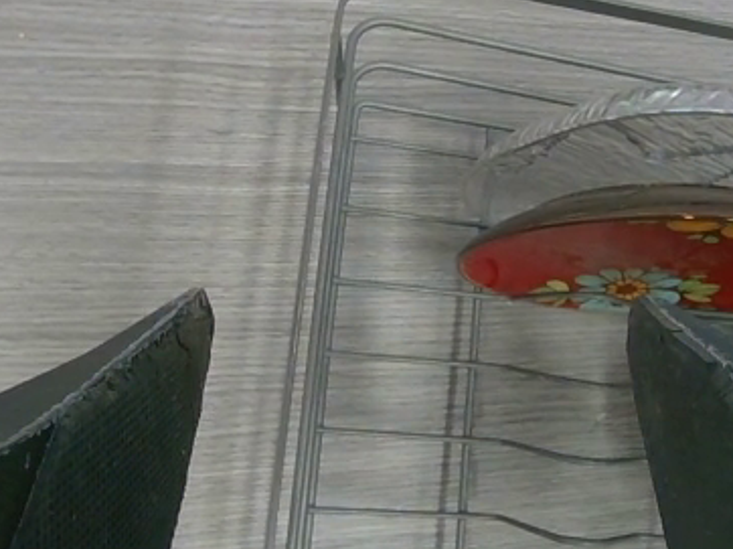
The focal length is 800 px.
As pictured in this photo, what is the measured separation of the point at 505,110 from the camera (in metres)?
0.37

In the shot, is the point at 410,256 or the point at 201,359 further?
the point at 410,256

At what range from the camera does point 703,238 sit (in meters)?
0.26

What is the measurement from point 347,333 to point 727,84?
0.769 ft

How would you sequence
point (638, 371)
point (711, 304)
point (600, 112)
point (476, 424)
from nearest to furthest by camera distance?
point (638, 371) → point (600, 112) → point (711, 304) → point (476, 424)

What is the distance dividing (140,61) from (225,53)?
0.04 meters

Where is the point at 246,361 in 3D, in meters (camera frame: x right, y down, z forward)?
(-0.049, 0.036, 0.339)

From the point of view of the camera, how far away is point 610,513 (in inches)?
14.21

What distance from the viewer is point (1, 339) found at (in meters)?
0.33

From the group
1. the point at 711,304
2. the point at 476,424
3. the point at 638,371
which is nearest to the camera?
the point at 638,371

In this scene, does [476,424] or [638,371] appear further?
[476,424]

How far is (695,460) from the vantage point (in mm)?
113

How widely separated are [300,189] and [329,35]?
2.85 inches

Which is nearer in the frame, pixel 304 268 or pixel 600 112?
pixel 600 112

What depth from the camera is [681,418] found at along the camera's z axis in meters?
0.12

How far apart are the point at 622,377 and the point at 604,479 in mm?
47

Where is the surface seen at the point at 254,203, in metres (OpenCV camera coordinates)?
(-0.047, -0.031, 0.345)

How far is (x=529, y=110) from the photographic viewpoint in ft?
1.21

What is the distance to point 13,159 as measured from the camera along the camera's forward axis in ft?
1.08

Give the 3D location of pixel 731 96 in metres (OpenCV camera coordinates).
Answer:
(0.110, -0.053, 0.226)

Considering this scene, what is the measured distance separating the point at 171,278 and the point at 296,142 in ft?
0.26

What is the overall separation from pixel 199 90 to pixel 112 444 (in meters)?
0.26

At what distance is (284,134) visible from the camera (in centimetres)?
35.0
